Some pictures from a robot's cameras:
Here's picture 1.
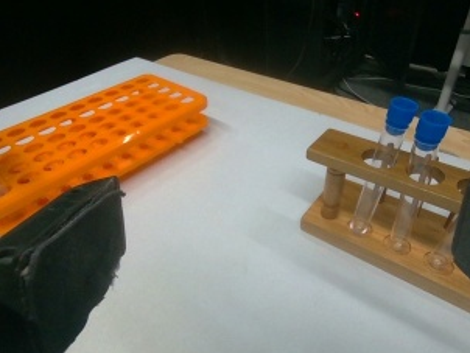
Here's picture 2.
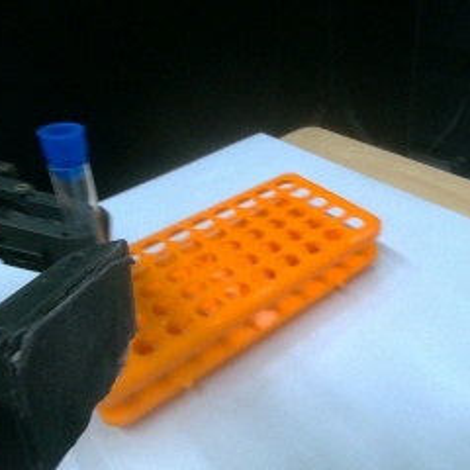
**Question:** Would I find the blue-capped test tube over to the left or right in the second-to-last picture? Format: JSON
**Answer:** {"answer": "right"}

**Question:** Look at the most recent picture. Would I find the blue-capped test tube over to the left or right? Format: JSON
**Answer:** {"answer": "left"}

